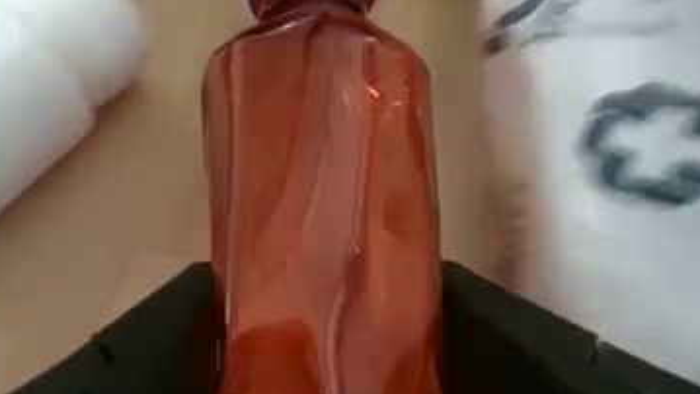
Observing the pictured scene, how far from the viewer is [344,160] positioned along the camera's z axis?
95 mm

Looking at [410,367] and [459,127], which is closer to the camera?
[410,367]

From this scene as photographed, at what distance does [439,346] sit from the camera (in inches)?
3.76

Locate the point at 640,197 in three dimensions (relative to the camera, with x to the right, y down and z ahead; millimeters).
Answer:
(44, 0, 103)

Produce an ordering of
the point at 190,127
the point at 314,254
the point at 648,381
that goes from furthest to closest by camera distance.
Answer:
the point at 190,127
the point at 314,254
the point at 648,381

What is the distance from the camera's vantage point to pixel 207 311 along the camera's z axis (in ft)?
0.29

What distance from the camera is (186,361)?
0.249 ft

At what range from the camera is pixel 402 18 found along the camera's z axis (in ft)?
0.51

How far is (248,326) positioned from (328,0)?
0.06 meters

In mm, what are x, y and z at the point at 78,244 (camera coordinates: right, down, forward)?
(-57, 10, 128)

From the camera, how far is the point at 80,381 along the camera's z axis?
6.2 cm

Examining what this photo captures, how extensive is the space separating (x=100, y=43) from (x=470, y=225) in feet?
0.28

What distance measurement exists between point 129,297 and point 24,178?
0.104ft

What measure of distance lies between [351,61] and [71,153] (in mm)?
73

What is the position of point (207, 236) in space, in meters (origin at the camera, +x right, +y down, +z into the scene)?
(-0.030, 0.008, 0.131)

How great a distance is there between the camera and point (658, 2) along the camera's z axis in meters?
0.12

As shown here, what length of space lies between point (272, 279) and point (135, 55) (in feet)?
0.22

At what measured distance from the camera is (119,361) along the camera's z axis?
6.7cm

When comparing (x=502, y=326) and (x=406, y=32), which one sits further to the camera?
(x=406, y=32)

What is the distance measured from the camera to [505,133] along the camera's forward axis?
123 mm

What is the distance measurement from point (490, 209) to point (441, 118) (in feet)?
0.08

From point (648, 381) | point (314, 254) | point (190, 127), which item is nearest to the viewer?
point (648, 381)

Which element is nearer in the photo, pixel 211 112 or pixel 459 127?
pixel 211 112
